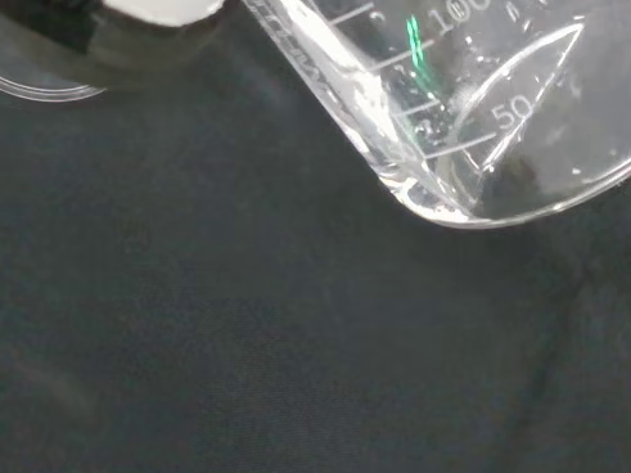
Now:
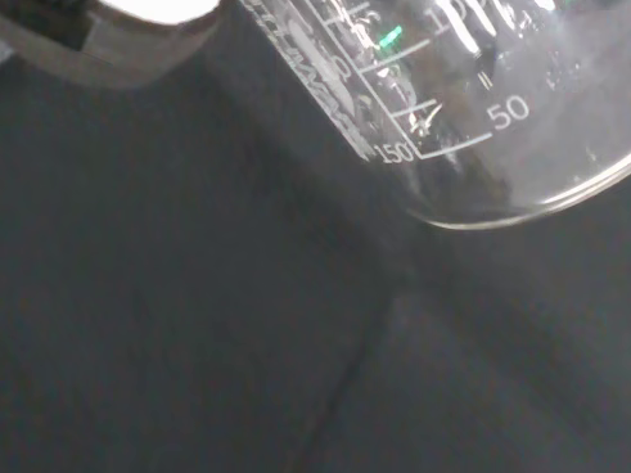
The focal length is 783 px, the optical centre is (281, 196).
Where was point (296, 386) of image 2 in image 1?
[477, 397]
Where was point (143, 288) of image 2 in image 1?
[286, 294]
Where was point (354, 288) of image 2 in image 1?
[528, 284]
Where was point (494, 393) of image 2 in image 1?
out of view
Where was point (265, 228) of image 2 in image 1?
[413, 223]
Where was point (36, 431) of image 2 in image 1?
[190, 453]
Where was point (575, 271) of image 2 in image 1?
out of view
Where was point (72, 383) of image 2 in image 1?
[223, 400]
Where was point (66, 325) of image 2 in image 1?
[209, 337]
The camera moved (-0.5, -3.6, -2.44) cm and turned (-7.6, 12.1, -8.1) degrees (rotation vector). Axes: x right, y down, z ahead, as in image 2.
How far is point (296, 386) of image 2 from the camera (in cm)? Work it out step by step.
Same point in image 1: (477, 397)
Lens distortion: small
Corrected for the turn = (477, 397) rotated by (7.6, -12.1, 8.1) degrees = (284, 298)
Disparity in y = 298 - 386 = -88 px
Pixels from centre = 298 - 196 = 102 px
Depth = (focal length · move down - pixels from centre · move ahead) / disparity = (783 · (-3.6) - 102 · (-2.44)) / (-88) = (-2818.8 - (-248.88)) / (-88) = -2569.92 / (-88) = 29.2 cm
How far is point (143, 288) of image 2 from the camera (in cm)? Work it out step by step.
Same point in image 1: (286, 294)
Lens distortion: small
Corrected for the turn = (286, 294) rotated by (7.6, -12.1, 8.1) degrees = (112, 178)
Disparity in y = 178 - 288 = -110 px
Pixels from centre = 178 - 196 = -18 px
Depth = (focal length · move down - pixels from centre · move ahead) / disparity = (783 · (-3.6) - (-18) · (-2.44)) / (-110) = (-2818.8 - 43.92) / (-110) = -2862.72 / (-110) = 26.0 cm
